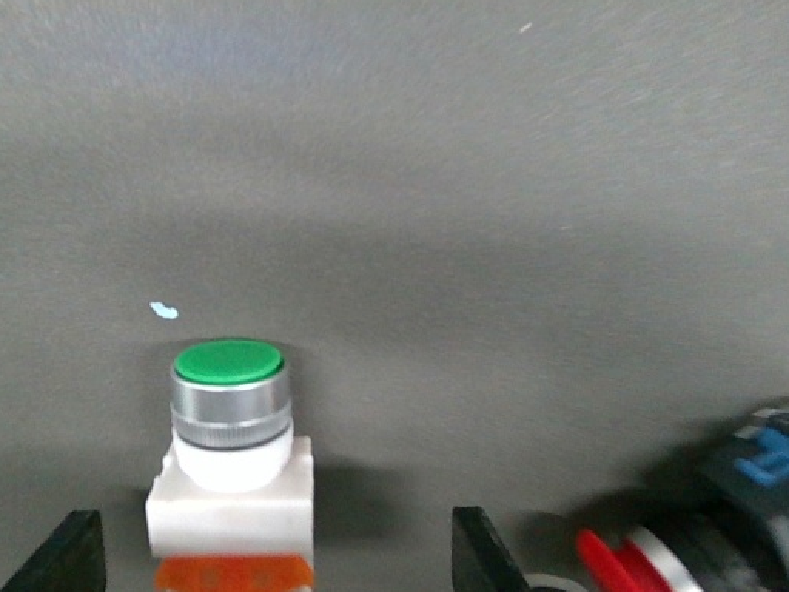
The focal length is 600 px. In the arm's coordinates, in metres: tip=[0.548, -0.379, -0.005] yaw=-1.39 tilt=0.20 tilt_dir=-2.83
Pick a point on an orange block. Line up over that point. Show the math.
Orange block: pixel (236, 589)
Spot straight below the gripper: (280, 548)
Gap right in the image ≈ -0.010 m
Gap up in the image ≈ 0.009 m (measured in the arm's xy plane; from this camera angle, the point appears below the landing spot)
Image right, in the arm's axes = (cos(yaw), sin(yaw)) = (cos(-1.39), sin(-1.39)) = (0.180, -0.984)
Image up, in the arm's axes = (-sin(yaw), cos(yaw)) = (0.984, 0.180)
Move = gap right × image right + gap up × image up = -0.010 × (0.180, -0.984) + 0.009 × (0.984, 0.180) = (0.007, 0.011) m
Goal = tip + move = (0.548, -0.379) + (0.007, 0.011) = (0.555, -0.368) m
Distance to move = √(0.007² + 0.011²) = 0.013 m
Already lined up (within 0.02 m)? 0.013 < 0.02, so yes
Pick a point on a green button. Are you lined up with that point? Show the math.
Green button: pixel (225, 361)
Spot straight below the gripper: (280, 548)
Gap right in the image ≈ -0.010 m
Gap up in the image ≈ 0.060 m
Image right, in the arm's axes = (cos(yaw), sin(yaw)) = (cos(-1.39), sin(-1.39)) = (0.180, -0.984)
Image up, in the arm's axes = (-sin(yaw), cos(yaw)) = (0.984, 0.180)
Move = gap right × image right + gap up × image up = -0.010 × (0.180, -0.984) + 0.060 × (0.984, 0.180) = (0.057, 0.021) m
Goal = tip + move = (0.548, -0.379) + (0.057, 0.021) = (0.605, -0.358) m
Distance to move = √(0.057² + 0.021²) = 0.061 m
Lined up (within 0.02 m)? 0.061 ≥ 0.02, so no
